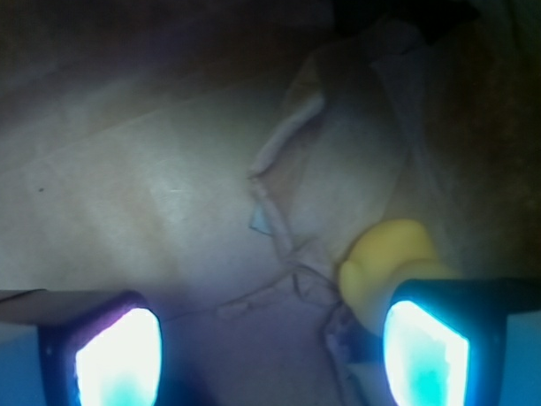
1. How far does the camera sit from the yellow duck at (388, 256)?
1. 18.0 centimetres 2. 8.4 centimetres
2. 8.4 centimetres
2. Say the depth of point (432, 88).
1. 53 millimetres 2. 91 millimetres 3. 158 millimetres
2. 91 millimetres
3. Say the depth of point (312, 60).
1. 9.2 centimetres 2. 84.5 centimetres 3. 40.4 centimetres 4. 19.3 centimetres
1. 9.2 centimetres
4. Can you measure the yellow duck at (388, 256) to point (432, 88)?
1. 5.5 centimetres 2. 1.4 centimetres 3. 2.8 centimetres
1. 5.5 centimetres
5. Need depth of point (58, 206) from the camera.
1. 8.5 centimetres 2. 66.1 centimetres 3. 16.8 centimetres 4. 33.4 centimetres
1. 8.5 centimetres
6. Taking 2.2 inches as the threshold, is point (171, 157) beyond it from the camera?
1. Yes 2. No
1. Yes
